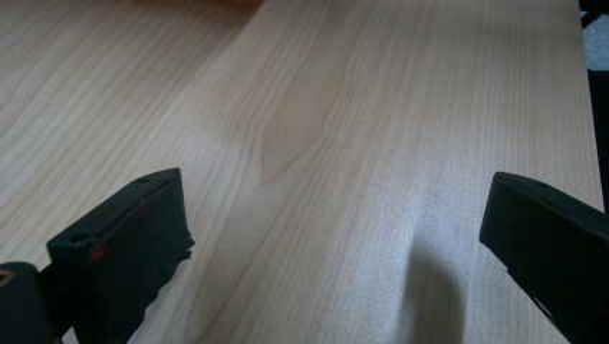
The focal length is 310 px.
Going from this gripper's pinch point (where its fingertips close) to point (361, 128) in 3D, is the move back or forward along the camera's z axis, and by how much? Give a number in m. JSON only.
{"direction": "forward", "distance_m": 0.021}

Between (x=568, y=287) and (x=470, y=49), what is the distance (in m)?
0.137

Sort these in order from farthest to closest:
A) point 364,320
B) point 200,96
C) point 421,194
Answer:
1. point 200,96
2. point 421,194
3. point 364,320

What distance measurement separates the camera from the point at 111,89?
0.461 ft

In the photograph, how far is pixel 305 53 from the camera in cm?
15.7

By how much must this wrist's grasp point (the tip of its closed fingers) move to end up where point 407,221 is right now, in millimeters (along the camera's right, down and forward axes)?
(28, 11, 0)

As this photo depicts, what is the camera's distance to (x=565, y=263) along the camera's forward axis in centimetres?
6.4

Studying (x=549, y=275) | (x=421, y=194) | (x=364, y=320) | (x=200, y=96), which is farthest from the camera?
(x=200, y=96)

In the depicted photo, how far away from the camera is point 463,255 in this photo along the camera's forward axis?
0.356 ft

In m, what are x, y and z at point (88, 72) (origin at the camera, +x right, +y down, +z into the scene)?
(-0.102, -0.047, 0.145)

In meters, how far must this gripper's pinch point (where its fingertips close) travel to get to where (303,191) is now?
0.011

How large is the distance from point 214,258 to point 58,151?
80mm

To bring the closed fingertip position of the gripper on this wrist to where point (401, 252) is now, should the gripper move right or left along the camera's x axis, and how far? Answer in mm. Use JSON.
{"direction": "right", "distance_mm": 24}

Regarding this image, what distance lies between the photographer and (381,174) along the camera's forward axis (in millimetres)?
124

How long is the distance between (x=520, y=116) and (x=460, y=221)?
6.6 centimetres

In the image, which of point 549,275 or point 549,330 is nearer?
point 549,275

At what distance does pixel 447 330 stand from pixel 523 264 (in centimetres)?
3.5

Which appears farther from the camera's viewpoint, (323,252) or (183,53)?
(183,53)

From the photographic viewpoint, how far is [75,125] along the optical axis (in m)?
0.130

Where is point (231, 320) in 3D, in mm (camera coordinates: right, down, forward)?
(-22, 46, 95)

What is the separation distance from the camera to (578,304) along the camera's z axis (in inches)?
2.45

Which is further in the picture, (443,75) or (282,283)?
(443,75)

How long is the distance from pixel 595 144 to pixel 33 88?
25.1 cm

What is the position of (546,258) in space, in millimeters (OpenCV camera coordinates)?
(53, 19, 68)

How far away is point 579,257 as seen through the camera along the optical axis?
61 mm

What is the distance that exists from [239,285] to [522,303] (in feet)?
0.304

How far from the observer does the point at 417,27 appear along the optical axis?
0.171 metres
